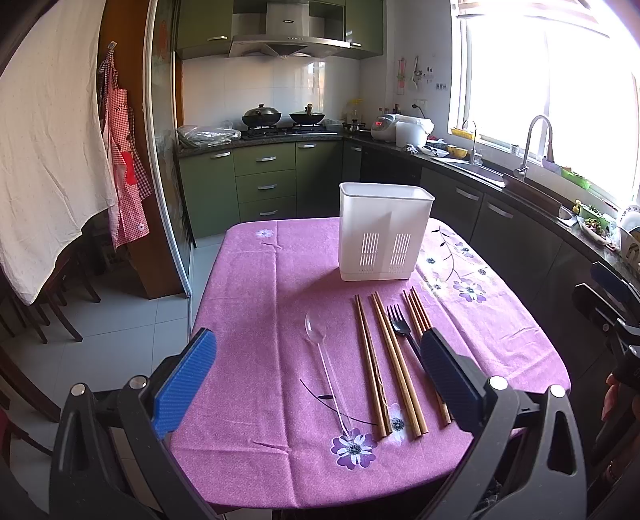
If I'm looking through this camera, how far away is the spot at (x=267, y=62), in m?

1.677 metres.

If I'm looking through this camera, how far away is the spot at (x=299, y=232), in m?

0.576 metres.

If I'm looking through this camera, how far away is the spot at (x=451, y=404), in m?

0.073 metres.

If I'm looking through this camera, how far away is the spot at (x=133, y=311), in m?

1.233 metres.

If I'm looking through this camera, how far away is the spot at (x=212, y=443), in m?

0.192 metres.

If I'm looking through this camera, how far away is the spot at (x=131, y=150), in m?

0.833 metres.

